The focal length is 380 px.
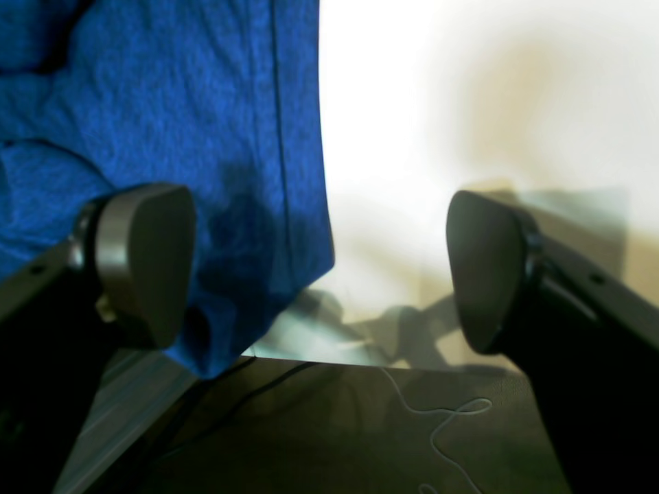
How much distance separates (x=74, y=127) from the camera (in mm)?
151

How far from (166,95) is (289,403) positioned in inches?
42.98

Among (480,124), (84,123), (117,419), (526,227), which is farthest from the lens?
(117,419)

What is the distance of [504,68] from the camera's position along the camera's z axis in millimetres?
99

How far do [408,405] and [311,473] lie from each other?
440mm

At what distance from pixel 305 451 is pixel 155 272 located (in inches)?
48.06

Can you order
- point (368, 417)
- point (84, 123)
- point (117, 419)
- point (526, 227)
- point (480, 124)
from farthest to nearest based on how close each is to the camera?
point (368, 417), point (117, 419), point (84, 123), point (480, 124), point (526, 227)

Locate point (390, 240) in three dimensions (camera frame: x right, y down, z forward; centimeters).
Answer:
(2.0, -0.2, 12.6)

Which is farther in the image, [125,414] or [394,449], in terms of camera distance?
[394,449]

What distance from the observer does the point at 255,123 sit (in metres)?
0.125

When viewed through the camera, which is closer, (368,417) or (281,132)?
(281,132)

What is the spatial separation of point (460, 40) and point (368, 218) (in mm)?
56

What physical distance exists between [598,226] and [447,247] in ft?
0.130

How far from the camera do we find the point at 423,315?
13.3cm

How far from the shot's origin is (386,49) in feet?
0.347

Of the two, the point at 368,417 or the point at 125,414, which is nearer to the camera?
the point at 125,414

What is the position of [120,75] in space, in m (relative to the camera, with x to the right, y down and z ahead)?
(-0.077, -0.063, 0.135)

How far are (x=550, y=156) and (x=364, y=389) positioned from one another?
971mm

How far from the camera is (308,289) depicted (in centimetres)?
14.5

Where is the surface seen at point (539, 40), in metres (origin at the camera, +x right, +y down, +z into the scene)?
(0.052, -0.051, 0.094)

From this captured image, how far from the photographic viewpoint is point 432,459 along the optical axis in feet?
3.198

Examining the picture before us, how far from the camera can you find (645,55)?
3.49 inches

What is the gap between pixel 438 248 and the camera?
0.400 ft
